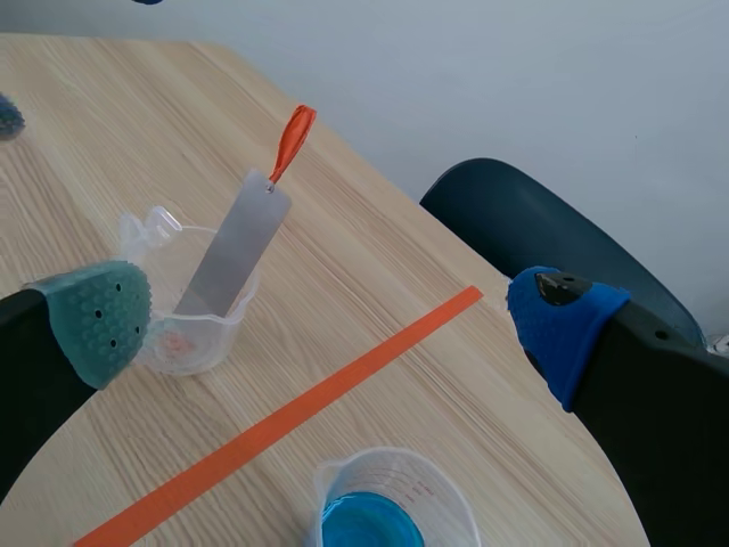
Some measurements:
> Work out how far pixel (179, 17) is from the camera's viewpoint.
about 36.1 inches
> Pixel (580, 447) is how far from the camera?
about 17.0 inches
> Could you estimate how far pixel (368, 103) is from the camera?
about 43.9 inches
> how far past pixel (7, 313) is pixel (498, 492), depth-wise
about 11.5 inches
